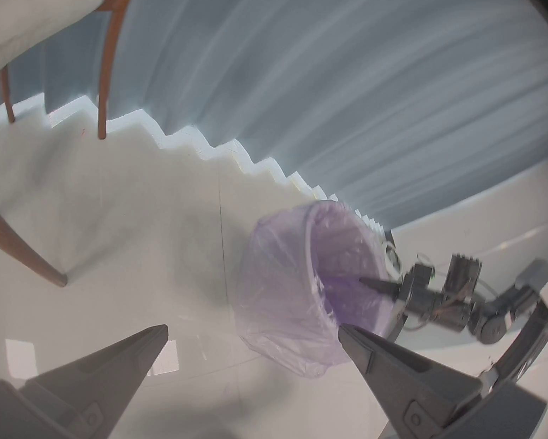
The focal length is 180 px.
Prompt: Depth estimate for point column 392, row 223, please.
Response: 193.9 centimeters

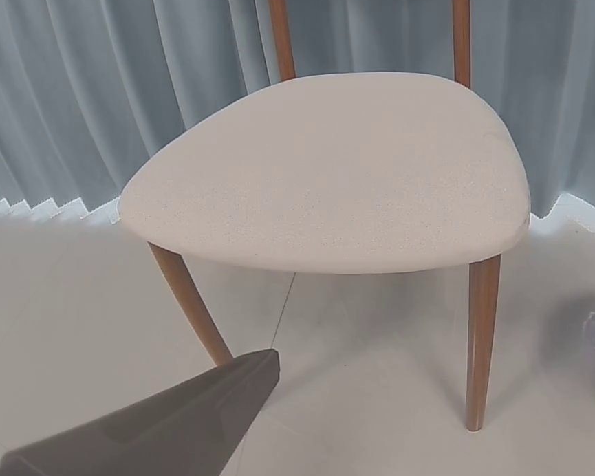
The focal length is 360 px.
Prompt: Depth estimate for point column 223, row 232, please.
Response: 29.9 centimeters

